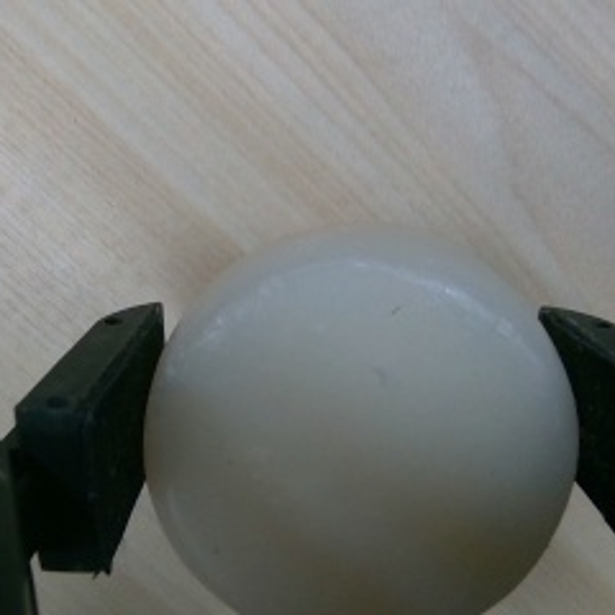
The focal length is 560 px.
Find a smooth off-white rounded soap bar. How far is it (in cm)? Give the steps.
Pixel: (362, 436)
Edge pixels: (147, 421), (575, 421)
Size in the image = 575 - 147 = 428 px
Physical size ~ 6.3 cm
Distance = focal length * physical size / size in the image = 560 * 6.3 / 428 = 8.2 cm
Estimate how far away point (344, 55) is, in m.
0.12
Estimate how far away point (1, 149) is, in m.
0.12
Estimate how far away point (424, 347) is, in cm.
7.6
